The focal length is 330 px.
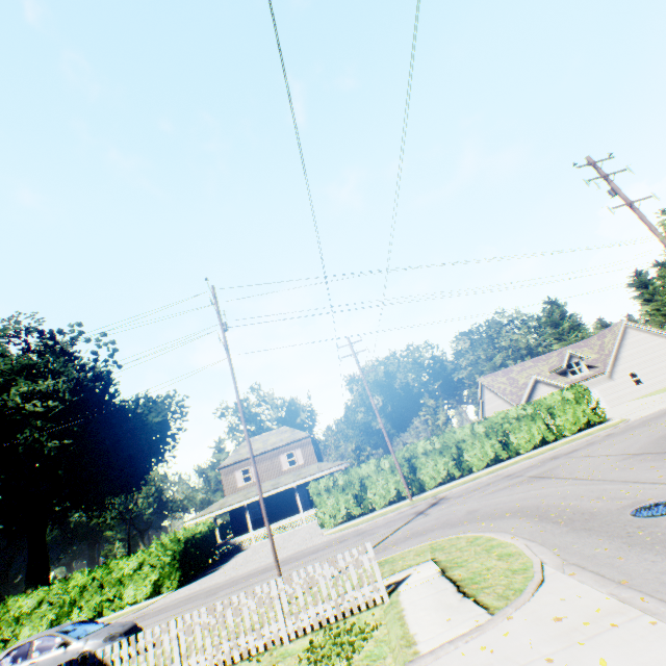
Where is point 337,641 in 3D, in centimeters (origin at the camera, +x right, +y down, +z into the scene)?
(10, 635, 686)

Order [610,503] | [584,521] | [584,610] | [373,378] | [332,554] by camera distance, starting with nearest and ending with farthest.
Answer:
[584,610]
[584,521]
[610,503]
[332,554]
[373,378]

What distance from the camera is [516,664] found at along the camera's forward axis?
4422mm

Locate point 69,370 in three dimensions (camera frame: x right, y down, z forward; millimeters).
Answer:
(-34485, 4965, 43531)

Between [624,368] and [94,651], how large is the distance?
46095 millimetres

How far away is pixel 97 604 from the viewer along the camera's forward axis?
22.0 meters

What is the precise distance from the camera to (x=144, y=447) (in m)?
50.9

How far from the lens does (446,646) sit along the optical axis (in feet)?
17.3

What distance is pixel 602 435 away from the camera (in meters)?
19.9

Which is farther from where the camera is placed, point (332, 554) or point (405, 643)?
point (332, 554)

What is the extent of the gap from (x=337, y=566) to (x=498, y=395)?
35.4 metres

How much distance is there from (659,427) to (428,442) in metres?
12.4

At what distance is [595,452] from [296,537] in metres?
20.5

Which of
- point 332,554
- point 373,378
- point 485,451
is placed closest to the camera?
point 332,554

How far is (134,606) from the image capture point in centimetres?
2066

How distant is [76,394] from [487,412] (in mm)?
53629

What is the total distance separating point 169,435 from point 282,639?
47614 millimetres

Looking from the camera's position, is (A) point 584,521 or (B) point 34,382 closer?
(A) point 584,521

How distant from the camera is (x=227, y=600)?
8086mm

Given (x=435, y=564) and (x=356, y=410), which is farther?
(x=356, y=410)

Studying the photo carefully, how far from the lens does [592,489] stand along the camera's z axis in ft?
34.5

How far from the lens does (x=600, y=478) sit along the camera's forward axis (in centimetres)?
1140

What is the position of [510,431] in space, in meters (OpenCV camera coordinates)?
(12.90, 7.15, 24.20)
